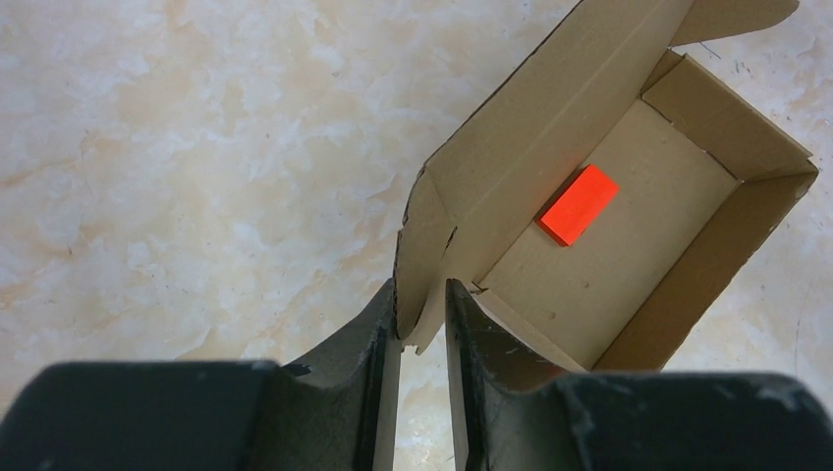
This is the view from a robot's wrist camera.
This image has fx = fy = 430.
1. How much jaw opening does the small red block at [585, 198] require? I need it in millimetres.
26 millimetres.
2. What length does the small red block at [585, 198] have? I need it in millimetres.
53 millimetres.
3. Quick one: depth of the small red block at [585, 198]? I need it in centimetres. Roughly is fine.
27 centimetres.
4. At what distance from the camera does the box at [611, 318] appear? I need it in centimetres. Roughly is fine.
27 centimetres.
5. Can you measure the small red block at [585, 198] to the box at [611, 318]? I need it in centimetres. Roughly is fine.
8 centimetres.
